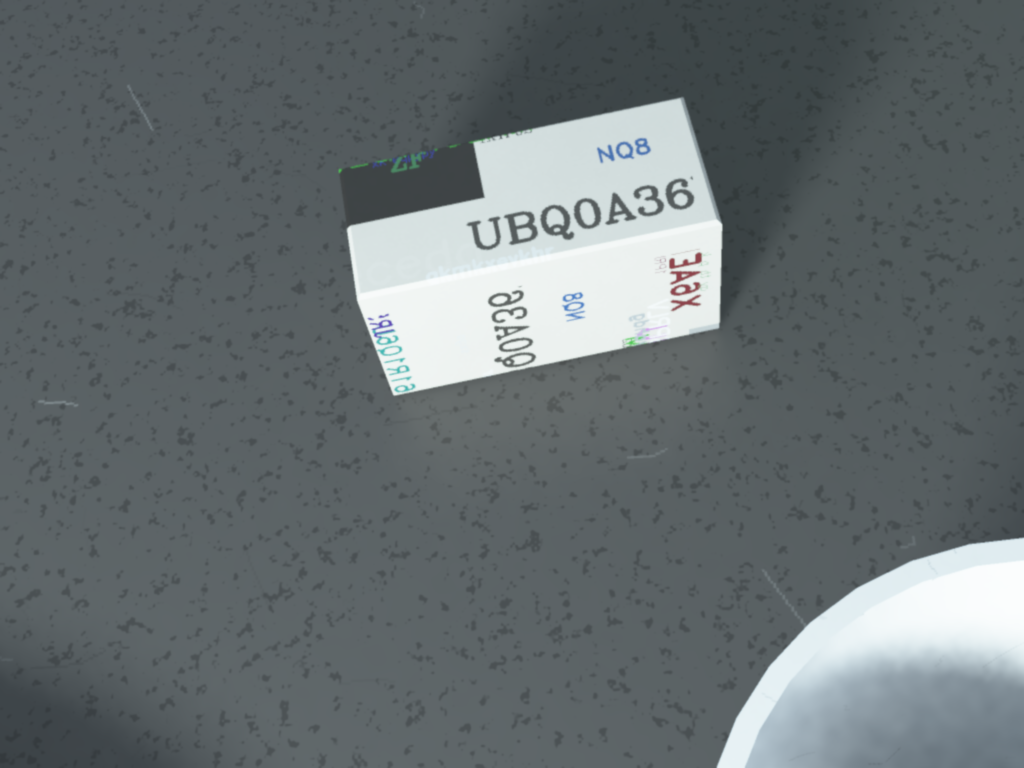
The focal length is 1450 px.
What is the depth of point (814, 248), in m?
0.314
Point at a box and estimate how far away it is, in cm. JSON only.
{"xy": [535, 246], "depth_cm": 27.5}
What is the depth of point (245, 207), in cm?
33.7
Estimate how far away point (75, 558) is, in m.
0.298
